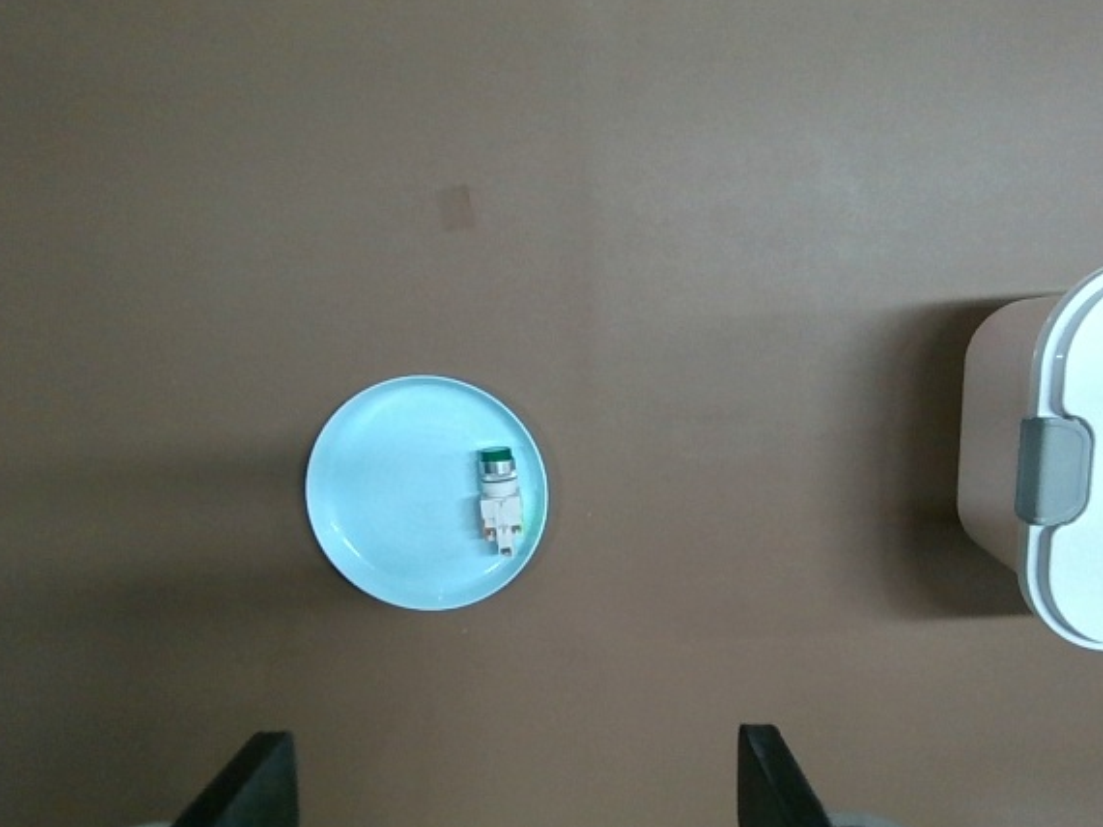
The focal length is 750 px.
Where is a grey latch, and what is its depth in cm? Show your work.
Pixel: (1057, 445)
Endpoints: (1051, 523), (1057, 417)
Size in pixels = √((1057 − 1051)² + (523 − 417)²) = 106 px
True size ≈ 6.3 cm
Distance from the camera = focal length × true size / size in pixels = 750 × 6.3 / 106 = 44.6 cm
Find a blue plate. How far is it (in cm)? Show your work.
Pixel: (393, 497)
Endpoints: (306, 492), (547, 492)
Size in pixels = 547 − 306 = 241 px
True size ≈ 18.5 cm
Distance from the camera = focal length × true size / size in pixels = 750 × 18.5 / 241 = 57.6 cm
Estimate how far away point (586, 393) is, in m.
0.576
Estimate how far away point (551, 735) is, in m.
0.630
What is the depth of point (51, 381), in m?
0.567
